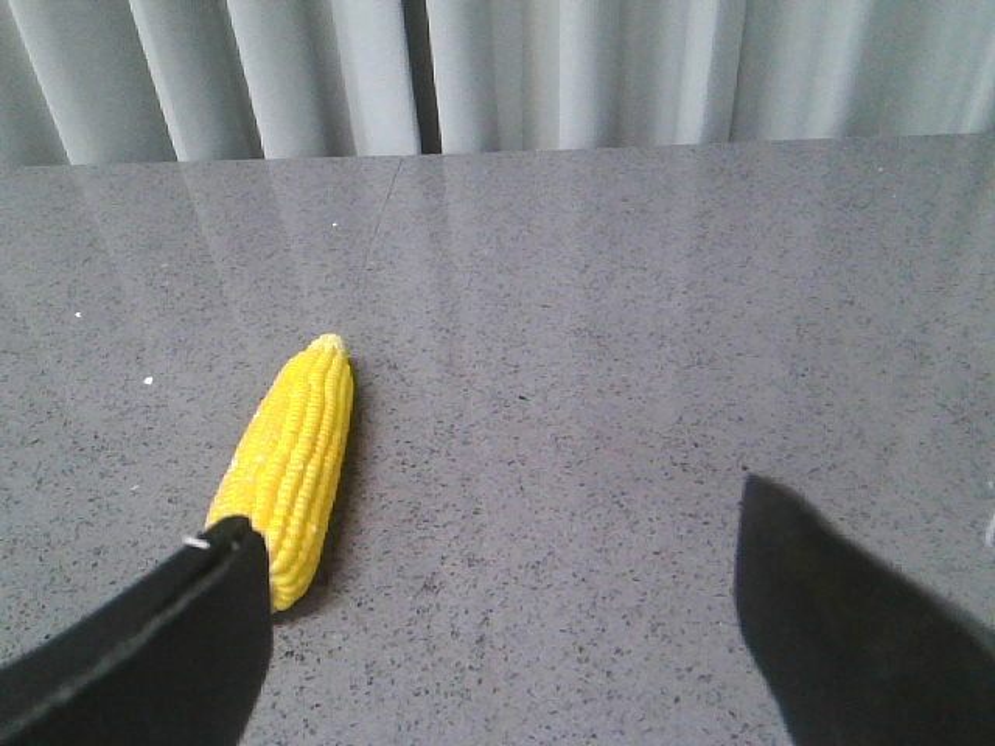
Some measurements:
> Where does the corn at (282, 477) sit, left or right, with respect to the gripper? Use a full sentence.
Relative to my fingers, the corn at (282, 477) is on my left.
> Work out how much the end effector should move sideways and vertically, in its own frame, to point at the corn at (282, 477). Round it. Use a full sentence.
In the gripper's frame, pointing the fingers straight at the corn at (282, 477) calls for a shift of 10 centimeters to the left and 10 centimeters down.
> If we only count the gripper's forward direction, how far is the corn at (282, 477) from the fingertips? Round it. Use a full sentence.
The approach-axis offset between the TCP and the corn at (282, 477) is 20 centimeters.
